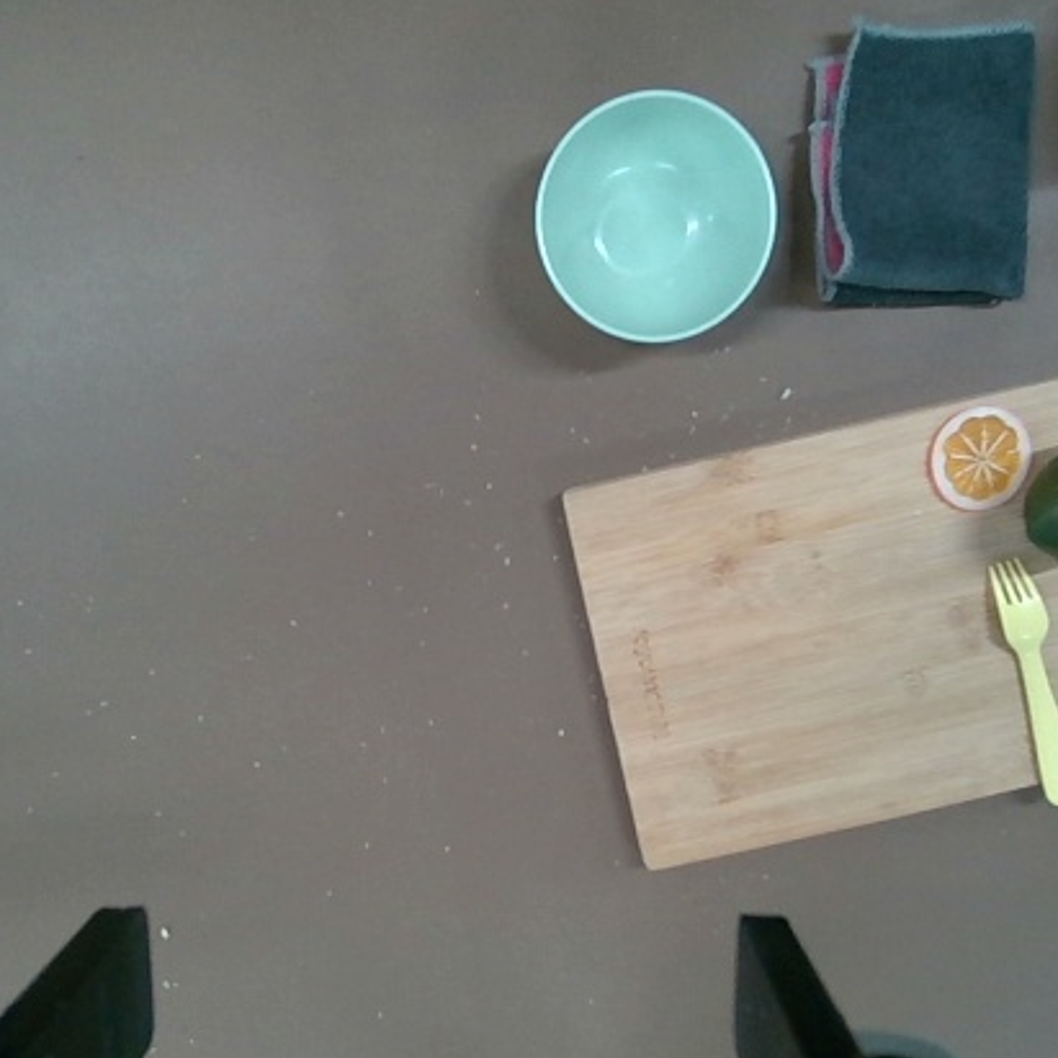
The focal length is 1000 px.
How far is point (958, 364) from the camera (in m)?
0.565
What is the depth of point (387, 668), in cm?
59.8
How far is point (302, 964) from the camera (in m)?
0.637
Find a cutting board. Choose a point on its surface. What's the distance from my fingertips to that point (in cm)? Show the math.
Where the fingertips would meet: at (453, 938), depth ≈ 16.4 cm
Cutting board: at (807, 662), depth ≈ 58.5 cm
Forward = object depth − fingertip depth = 58.5 − 16.4 = 42.1 cm
Right of the fingertips ≈ 18.0 cm
Down from the fingertips ≈ -0.9 cm
Distance = √(forward² + right² + down²) = √(42.1² + 18.0² + (-0.9)²) = 45.8 cm
